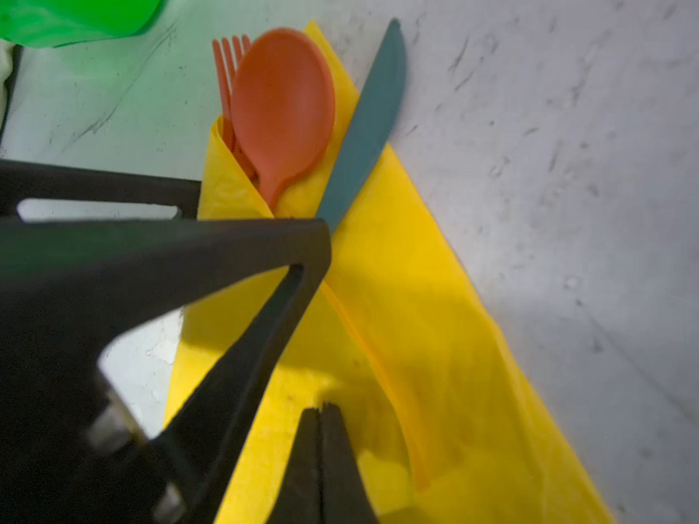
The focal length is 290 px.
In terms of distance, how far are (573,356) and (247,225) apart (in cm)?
8.0

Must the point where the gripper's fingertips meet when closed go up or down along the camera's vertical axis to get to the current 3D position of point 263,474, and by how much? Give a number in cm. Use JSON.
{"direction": "down", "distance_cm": 2.5}

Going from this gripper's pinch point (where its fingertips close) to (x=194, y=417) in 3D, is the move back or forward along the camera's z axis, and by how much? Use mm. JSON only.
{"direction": "back", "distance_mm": 36}

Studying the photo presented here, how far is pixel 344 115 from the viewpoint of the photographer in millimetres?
96

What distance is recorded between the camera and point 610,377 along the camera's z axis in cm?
7.3

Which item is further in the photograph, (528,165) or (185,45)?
(185,45)

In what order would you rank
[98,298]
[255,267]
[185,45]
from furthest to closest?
[185,45] > [255,267] > [98,298]

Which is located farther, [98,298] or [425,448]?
[425,448]

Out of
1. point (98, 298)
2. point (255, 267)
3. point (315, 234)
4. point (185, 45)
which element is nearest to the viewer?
point (98, 298)

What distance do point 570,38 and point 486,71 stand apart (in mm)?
18

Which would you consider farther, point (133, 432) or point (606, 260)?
point (606, 260)

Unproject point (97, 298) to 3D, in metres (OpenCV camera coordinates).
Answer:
(-0.029, 0.004, 0.031)

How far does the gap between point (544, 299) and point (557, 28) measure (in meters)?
0.063

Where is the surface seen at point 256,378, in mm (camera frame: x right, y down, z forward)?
(-21, 25, 65)

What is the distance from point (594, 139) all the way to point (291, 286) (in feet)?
0.260

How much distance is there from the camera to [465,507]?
0.263 ft

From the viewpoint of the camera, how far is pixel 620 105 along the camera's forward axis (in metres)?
0.073

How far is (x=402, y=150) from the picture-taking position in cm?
9.3

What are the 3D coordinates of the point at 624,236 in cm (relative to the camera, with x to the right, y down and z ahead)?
(6.0, -0.6, 7.2)

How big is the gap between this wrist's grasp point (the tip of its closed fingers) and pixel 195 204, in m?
0.090

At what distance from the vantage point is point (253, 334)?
2.77 inches

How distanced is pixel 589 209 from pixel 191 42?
0.174 meters

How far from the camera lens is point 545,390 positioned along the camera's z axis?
3.03 inches

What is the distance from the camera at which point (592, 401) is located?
74 mm

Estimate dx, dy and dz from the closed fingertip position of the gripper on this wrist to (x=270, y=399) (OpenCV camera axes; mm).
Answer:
(-17, -2, 10)

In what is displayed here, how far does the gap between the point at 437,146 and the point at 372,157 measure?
0.019 meters

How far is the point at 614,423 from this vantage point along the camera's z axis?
72 millimetres
